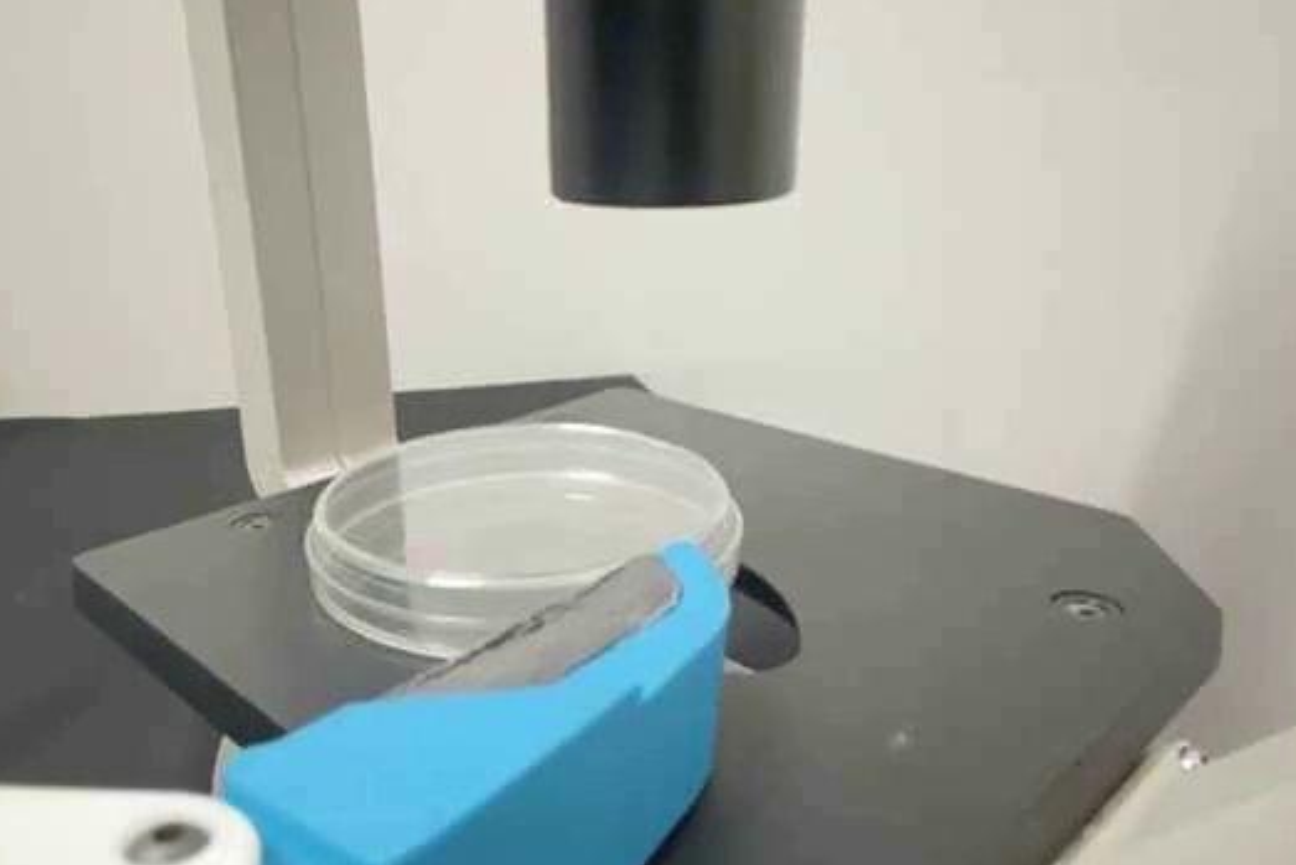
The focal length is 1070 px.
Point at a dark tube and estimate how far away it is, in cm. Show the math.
Pixel: (672, 28)
Edge pixels: (546, 30), (801, 30)
Size in pixels = 801 - 546 = 255 px
True size ≈ 4.3 cm
Depth = focal length × true size / size in pixels = 1070 × 4.3 / 255 = 18.0 cm
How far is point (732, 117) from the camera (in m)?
0.18
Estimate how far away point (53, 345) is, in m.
0.90
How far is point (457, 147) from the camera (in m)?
0.85
